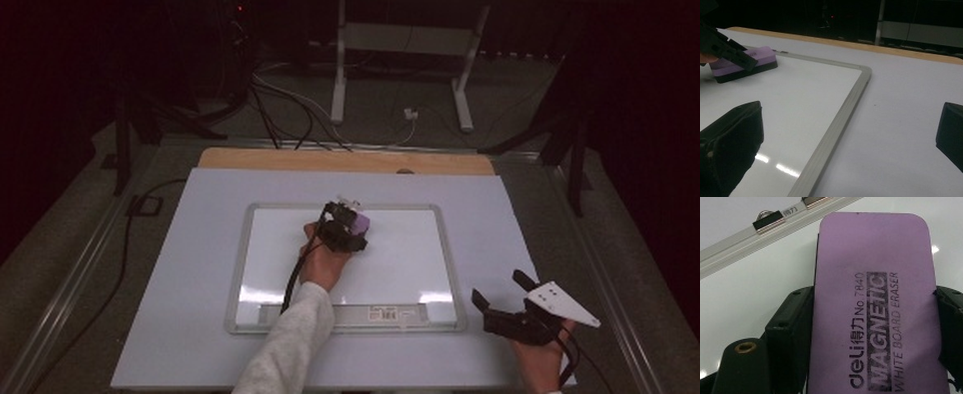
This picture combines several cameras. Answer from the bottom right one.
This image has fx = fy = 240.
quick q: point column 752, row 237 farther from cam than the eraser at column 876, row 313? Yep.
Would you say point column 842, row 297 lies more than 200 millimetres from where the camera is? Nope.
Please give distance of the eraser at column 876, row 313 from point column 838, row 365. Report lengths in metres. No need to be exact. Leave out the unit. 0.02
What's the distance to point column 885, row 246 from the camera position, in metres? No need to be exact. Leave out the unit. 0.09
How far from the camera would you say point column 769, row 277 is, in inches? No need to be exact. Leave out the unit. 5
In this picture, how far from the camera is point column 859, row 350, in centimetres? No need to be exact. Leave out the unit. 8
